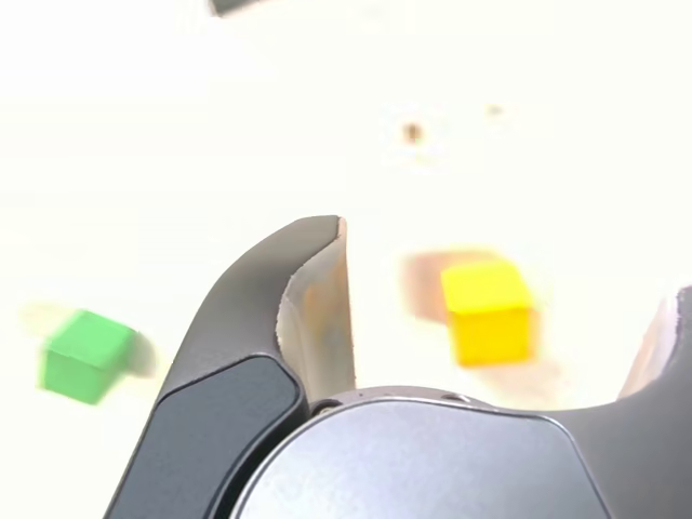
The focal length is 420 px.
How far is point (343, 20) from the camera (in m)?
0.193
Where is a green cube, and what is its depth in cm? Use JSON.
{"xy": [84, 354], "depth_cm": 26.1}
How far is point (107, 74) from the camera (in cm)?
21.3
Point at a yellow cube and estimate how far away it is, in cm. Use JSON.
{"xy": [487, 310], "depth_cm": 21.8}
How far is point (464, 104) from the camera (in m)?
0.205
